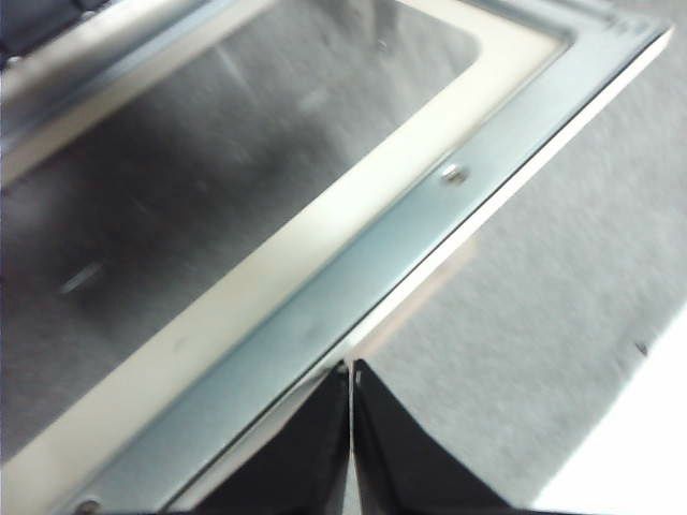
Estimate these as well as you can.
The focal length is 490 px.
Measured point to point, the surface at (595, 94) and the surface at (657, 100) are 19.3 cm apart.
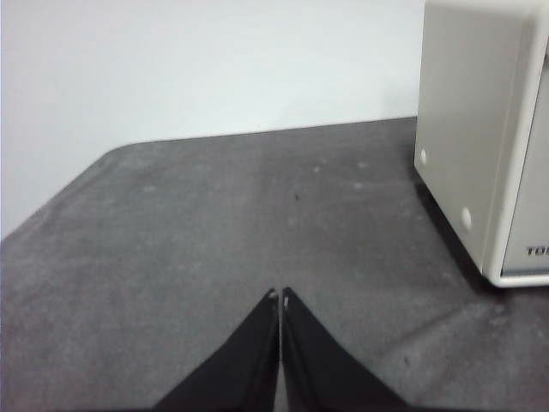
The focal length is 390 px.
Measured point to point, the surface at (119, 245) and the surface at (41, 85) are 41.9 cm apart.
